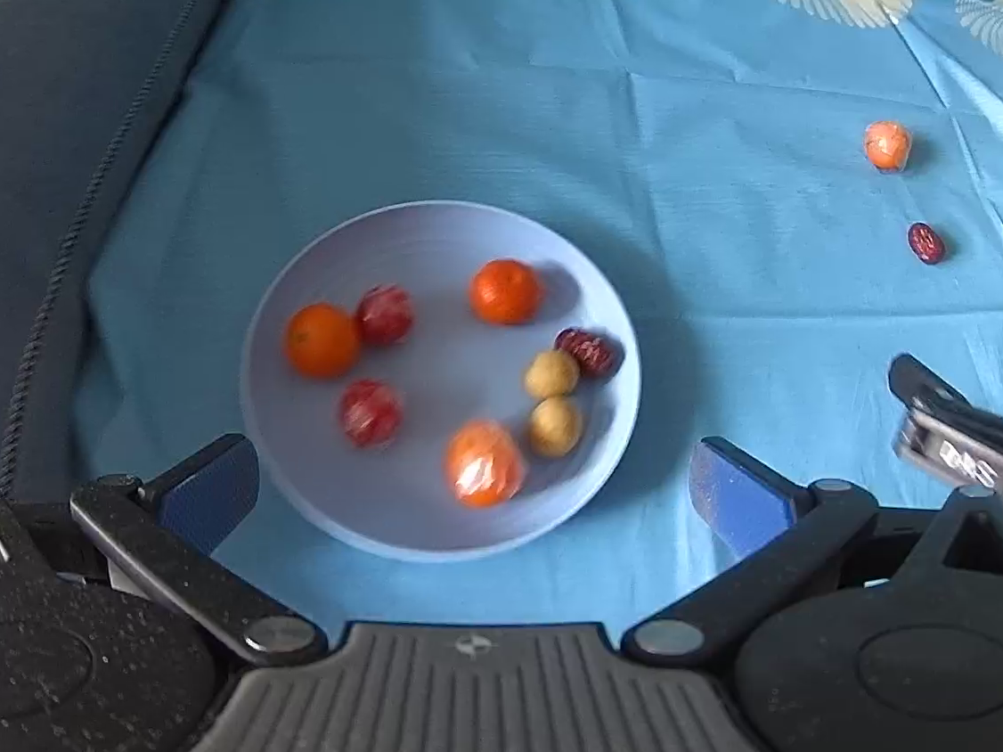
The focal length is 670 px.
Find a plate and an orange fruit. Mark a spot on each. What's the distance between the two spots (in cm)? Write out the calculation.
Plate: pixel (387, 501), depth ≈ 29.1 cm
Orange fruit: pixel (322, 335), depth ≈ 31.4 cm
Gap in the image plane ≈ 8.2 cm
Depth gap = 31.4 - 29.1 = 2.3 cm
Straight-line distance = √(gap in the image plane² + depth gap²) = √(8.2² + 2.3²) = 8.5 cm
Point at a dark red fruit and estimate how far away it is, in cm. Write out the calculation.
Pixel: (594, 355)
Opposite edges: (566, 329), (610, 373)
Apparent size = √((610 - 566)² + (373 - 329)²) = 62 px
Actual size ≈ 3.2 cm
Distance = focal length × actual size / apparent size = 670 × 3.2 / 62 = 34.6 cm
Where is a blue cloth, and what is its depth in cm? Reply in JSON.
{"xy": [683, 122], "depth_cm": 45.2}
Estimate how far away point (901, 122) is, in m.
0.466
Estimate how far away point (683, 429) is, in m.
0.325
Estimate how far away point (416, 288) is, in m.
0.357
